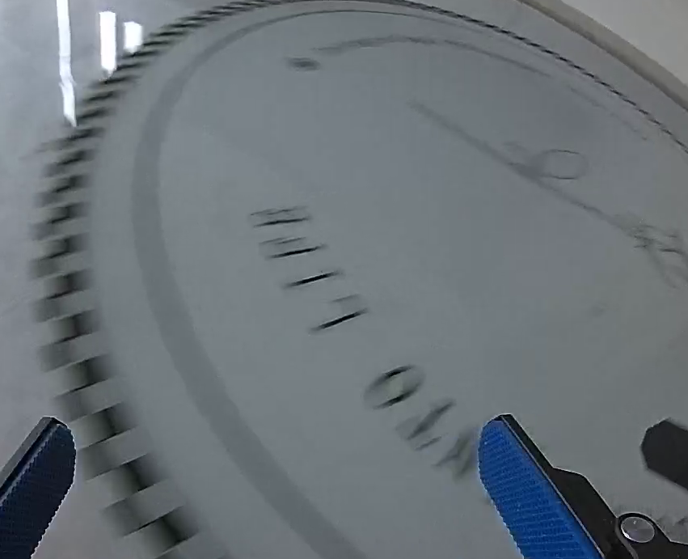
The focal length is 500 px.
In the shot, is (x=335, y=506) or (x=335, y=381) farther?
(x=335, y=381)

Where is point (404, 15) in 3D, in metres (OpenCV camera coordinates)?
(0.083, -0.326, 0.561)

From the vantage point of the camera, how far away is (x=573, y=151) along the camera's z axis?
0.440 metres

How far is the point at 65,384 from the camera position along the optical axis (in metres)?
0.173

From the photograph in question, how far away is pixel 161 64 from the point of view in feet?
1.123

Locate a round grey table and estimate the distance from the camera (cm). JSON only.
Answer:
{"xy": [398, 266], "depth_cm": 26.6}

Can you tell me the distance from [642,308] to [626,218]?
11.1cm

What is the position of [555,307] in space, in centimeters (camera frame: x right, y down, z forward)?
(12.8, 1.6, 28.4)

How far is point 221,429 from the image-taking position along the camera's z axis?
182mm

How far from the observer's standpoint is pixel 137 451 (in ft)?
0.543

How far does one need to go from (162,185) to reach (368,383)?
15.2cm

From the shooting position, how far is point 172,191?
0.257 m

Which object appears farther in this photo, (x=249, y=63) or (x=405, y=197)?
(x=249, y=63)

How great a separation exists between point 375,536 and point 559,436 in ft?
0.359

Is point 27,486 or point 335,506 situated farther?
point 335,506

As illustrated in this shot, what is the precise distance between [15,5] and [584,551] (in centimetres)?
199.0

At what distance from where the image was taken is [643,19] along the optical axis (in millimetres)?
1264

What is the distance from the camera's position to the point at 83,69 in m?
1.078
